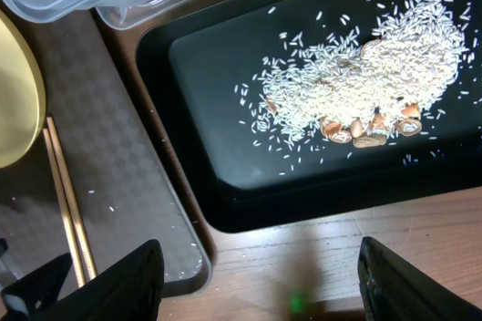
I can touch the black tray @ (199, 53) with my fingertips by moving 0.049 m to the left, 0.046 m up and 0.195 m forward.
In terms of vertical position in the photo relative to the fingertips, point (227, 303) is further down.
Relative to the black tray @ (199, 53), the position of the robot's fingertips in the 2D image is lower.
